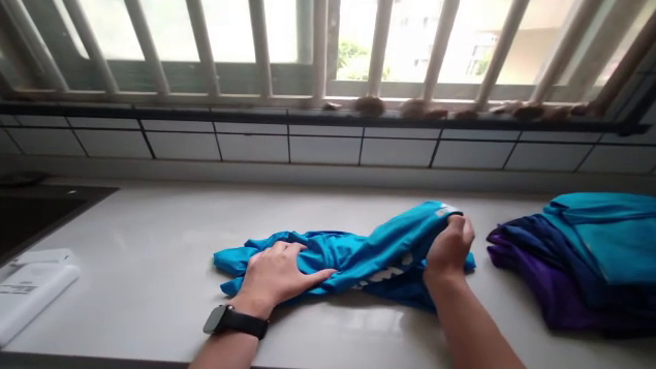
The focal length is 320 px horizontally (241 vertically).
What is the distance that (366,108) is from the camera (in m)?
0.66

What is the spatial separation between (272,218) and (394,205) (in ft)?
0.88

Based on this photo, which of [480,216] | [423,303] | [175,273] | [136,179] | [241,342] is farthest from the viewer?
[136,179]

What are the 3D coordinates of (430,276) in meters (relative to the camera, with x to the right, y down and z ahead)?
(0.116, 0.136, 0.350)

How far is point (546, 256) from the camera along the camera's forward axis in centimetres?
41.4

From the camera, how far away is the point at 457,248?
1.142ft

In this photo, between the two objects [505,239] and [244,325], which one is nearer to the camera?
[244,325]

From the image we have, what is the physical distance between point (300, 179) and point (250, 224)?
23.0 cm

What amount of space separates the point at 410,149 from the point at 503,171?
21.8cm

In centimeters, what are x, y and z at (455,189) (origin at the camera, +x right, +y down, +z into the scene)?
(30.6, 1.7, 80.5)

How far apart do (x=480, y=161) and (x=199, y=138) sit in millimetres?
584

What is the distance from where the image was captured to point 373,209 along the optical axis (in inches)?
26.85

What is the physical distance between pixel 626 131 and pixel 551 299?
19.90 inches

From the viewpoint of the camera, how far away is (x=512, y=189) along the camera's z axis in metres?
0.79

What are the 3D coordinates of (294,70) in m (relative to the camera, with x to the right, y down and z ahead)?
(-0.061, -0.261, 0.657)

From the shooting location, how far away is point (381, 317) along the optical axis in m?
0.37

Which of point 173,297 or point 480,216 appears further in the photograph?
point 480,216

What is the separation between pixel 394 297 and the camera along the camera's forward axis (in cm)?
38.7

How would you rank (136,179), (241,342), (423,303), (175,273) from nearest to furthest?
1. (241,342)
2. (423,303)
3. (175,273)
4. (136,179)

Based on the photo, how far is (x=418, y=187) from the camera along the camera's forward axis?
0.80m

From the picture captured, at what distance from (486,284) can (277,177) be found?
1.697ft

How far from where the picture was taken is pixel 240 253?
0.45 m
